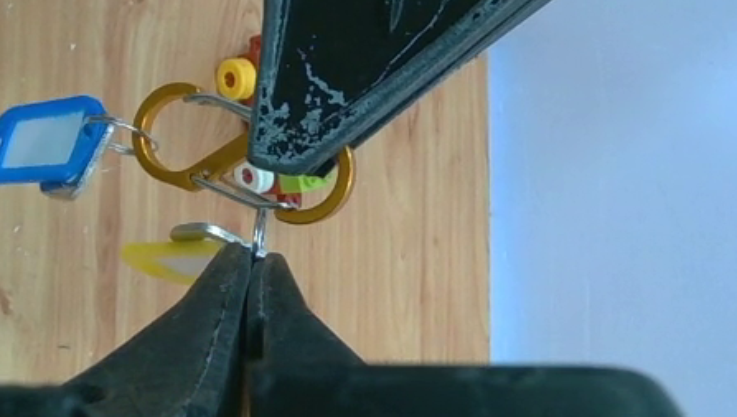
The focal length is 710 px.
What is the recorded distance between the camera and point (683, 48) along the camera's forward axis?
66.0 centimetres

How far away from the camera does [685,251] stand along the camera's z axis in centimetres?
65.2

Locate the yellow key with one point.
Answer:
[168, 259]

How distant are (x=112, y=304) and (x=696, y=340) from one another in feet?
1.619

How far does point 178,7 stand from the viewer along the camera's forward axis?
43.8 cm

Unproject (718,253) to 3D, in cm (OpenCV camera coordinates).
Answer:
(29.2, 3.7, 63.8)

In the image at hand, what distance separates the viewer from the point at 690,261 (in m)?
0.650

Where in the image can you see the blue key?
(38, 144)

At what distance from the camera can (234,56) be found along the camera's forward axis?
1.558 feet

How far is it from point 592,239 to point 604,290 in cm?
4.8

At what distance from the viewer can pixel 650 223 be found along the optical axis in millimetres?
670

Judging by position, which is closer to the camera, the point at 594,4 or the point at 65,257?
the point at 65,257

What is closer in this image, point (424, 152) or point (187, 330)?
point (187, 330)

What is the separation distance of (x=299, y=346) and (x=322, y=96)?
0.054 meters

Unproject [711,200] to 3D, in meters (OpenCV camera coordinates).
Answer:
(0.289, -0.008, 0.642)

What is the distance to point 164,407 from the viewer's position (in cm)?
6.8

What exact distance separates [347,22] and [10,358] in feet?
1.005

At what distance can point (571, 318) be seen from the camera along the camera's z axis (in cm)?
70.9

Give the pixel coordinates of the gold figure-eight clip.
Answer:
[215, 154]

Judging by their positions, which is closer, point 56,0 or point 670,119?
point 56,0
